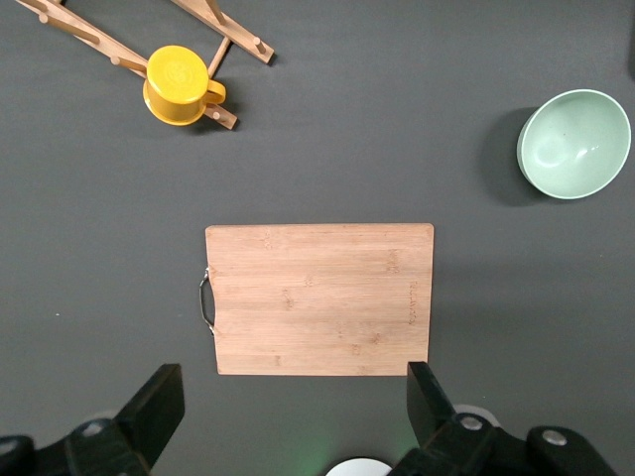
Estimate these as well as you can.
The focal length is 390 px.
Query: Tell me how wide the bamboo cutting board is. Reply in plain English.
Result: Just about 12.8 inches.
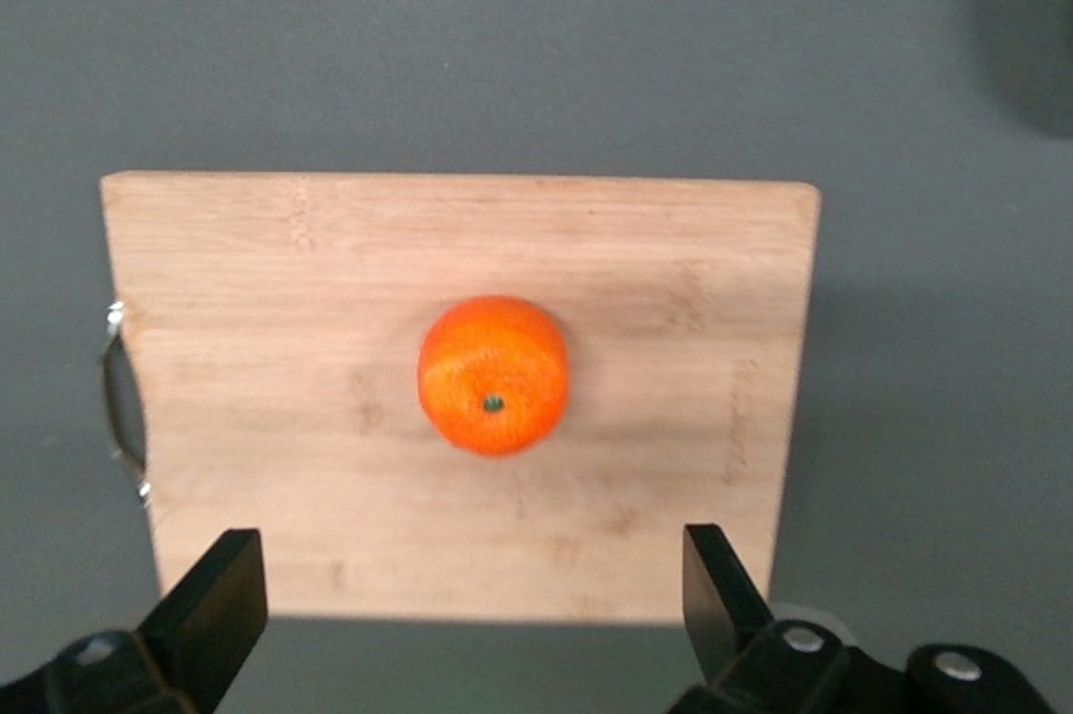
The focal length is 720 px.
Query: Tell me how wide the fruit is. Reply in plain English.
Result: Just about 2.5 inches.
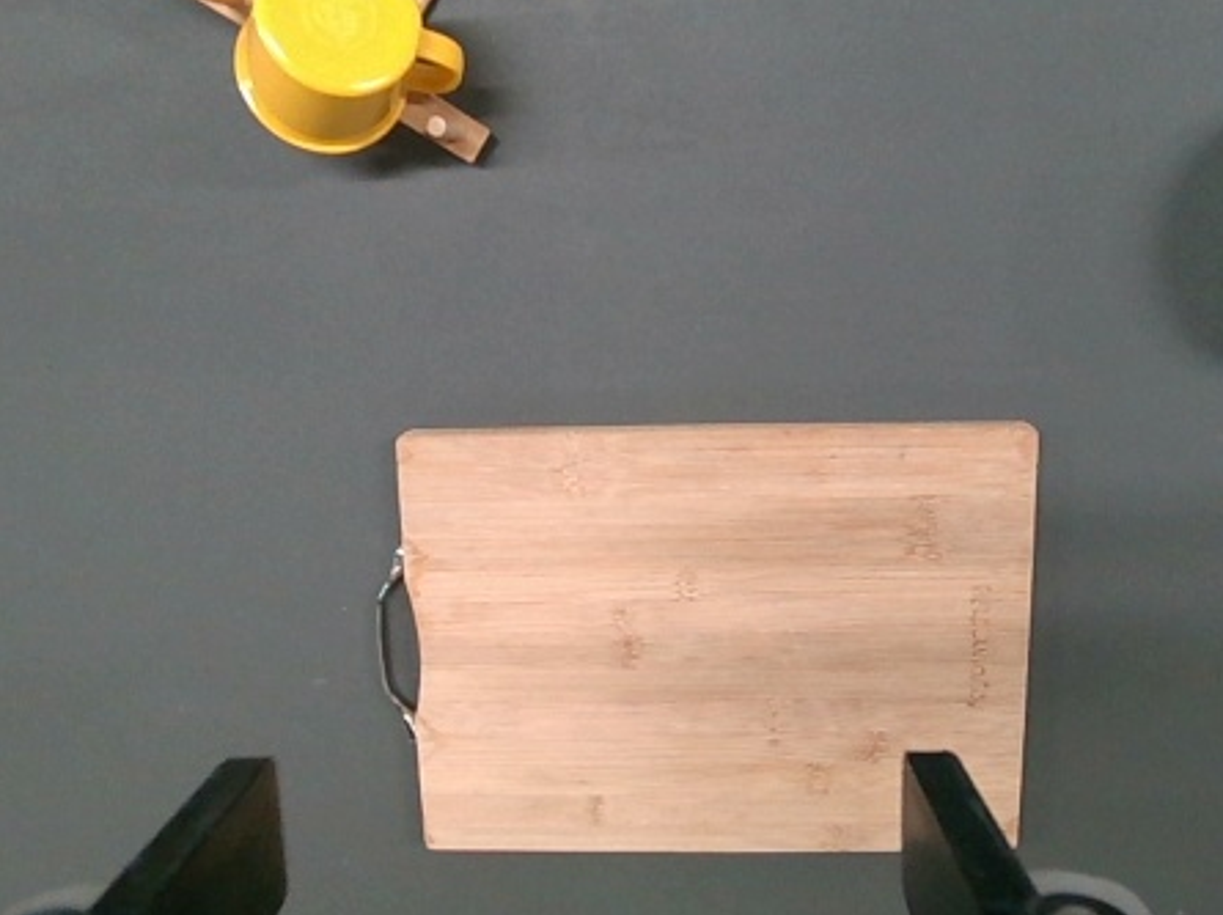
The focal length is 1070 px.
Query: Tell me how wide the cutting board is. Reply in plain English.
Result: Just about 12.8 inches.
